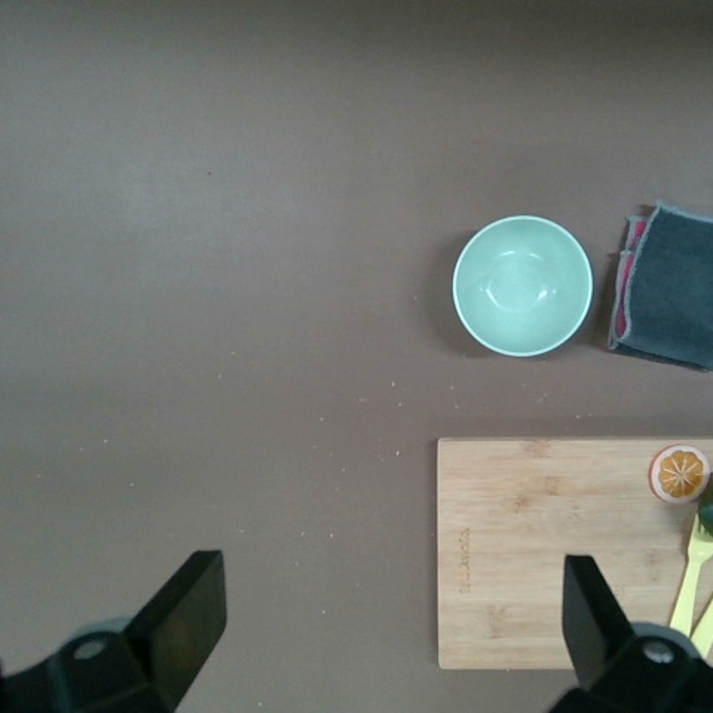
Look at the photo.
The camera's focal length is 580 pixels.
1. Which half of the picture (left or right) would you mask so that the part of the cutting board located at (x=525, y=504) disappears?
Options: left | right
right
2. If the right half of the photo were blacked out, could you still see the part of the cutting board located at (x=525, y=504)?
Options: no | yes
no
